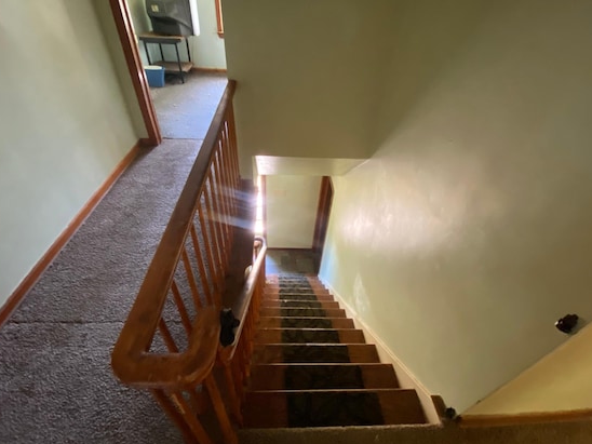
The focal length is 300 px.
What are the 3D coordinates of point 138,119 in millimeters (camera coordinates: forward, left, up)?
(2761, 1466, 956)

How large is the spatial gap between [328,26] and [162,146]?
1920 mm

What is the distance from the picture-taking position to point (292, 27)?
1.94 metres

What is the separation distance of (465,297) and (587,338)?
0.41 metres

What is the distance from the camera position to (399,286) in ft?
6.25

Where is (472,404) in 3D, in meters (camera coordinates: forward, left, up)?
(1.26, -0.75, -0.78)

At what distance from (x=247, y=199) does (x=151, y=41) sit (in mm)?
3352

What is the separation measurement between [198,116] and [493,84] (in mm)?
3143

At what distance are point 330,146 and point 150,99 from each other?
171cm

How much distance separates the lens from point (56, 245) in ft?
6.21

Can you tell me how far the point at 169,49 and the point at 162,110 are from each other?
179 centimetres

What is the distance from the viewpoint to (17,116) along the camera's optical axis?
1.62 meters

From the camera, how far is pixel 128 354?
0.64 meters

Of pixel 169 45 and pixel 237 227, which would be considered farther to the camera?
pixel 169 45

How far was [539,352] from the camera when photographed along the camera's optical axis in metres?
0.92

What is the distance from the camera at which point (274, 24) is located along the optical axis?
6.31ft

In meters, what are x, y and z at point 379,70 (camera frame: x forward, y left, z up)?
(2.15, -0.60, 1.09)

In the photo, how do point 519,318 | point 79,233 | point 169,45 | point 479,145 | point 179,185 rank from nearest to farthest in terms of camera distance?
1. point 519,318
2. point 479,145
3. point 79,233
4. point 179,185
5. point 169,45

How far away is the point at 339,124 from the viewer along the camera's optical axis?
2.45 metres

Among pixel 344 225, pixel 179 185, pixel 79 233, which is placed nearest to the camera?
pixel 79 233

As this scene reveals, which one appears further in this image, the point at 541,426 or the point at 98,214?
the point at 98,214

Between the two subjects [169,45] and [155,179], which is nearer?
[155,179]

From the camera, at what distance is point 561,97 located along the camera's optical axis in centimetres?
86
